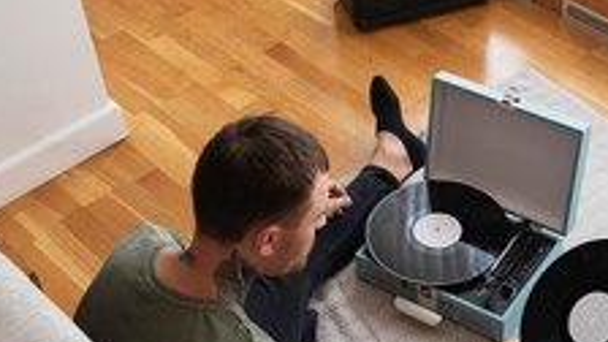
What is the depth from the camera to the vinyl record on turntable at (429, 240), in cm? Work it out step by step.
Opposite edges: (365, 233), (513, 233)
Actual span parallel to the image plane ≈ 28.0 cm
Apparent span = 513 − 365 = 148 px
Focal length ≈ 1110 px
Depth = focal length × actual span / apparent span = 1110 × 28.0 / 148 = 210.0 cm
